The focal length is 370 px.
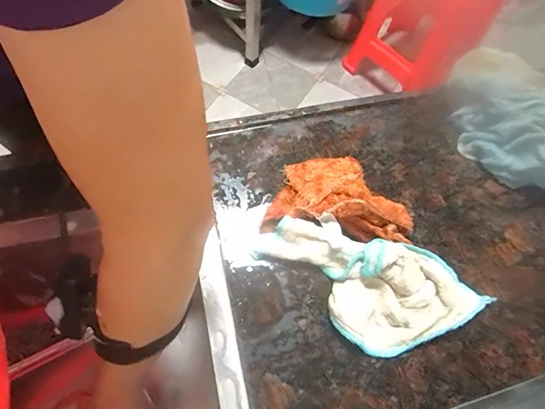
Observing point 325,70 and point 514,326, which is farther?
point 325,70

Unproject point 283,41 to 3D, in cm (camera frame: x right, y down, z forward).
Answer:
(4.7, -69.4, 159.0)

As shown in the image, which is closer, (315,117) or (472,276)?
(472,276)

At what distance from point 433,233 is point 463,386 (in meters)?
0.141

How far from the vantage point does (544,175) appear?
0.397m

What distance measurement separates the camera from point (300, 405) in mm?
311

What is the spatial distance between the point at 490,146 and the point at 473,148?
16 millimetres

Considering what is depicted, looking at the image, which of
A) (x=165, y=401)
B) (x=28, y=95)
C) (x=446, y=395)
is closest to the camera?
(x=28, y=95)

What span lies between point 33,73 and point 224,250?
240 mm

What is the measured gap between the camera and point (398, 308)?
34.1 centimetres

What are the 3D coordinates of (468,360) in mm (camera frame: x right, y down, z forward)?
(175, 139, 338)

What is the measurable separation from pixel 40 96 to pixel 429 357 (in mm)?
350

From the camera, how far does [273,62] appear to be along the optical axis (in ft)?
5.075

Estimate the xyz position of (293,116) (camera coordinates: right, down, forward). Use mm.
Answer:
(25, -104, 438)

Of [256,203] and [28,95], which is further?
[256,203]

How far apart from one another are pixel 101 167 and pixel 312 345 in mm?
238

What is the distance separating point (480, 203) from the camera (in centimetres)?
40.7

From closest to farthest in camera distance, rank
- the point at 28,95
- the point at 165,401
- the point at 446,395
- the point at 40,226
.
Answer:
the point at 28,95, the point at 446,395, the point at 40,226, the point at 165,401

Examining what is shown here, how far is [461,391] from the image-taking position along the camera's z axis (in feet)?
1.071

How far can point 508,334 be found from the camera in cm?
35.2

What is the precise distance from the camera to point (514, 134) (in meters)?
0.403

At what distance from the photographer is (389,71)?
1465 mm

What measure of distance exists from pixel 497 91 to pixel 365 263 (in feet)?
0.832
